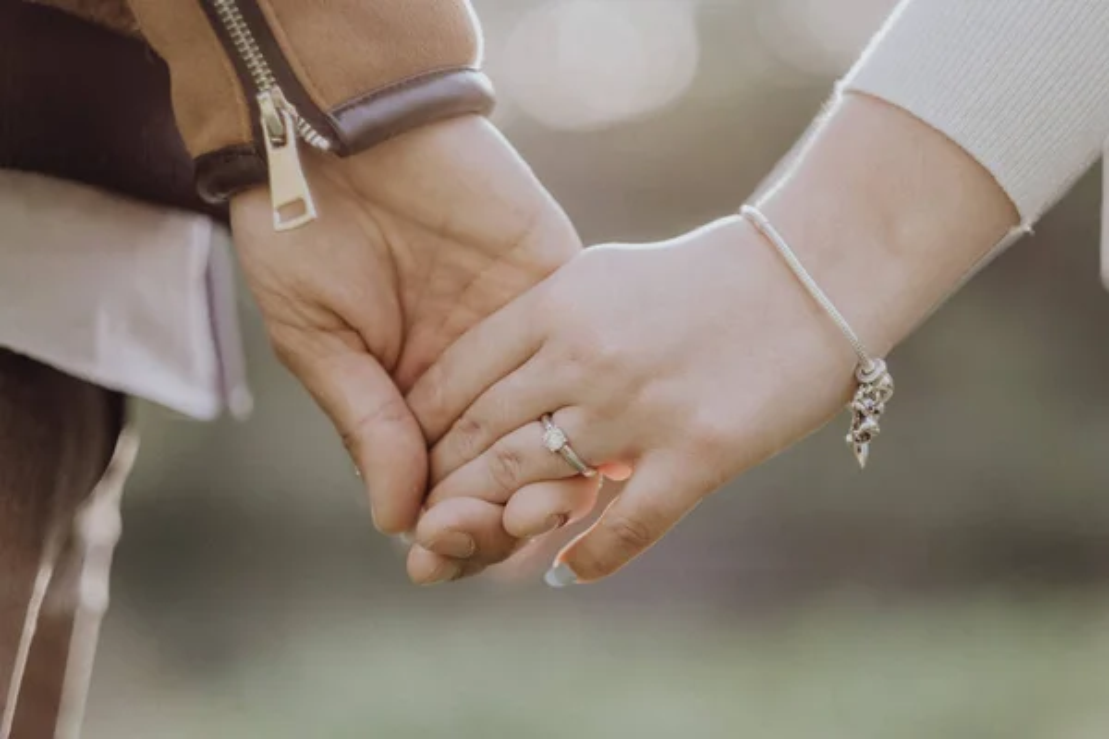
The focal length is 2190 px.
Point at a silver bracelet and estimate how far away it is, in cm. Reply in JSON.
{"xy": [865, 366], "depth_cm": 54.1}
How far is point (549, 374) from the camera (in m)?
0.549
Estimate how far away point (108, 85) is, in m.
0.500
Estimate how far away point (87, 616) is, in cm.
55.7
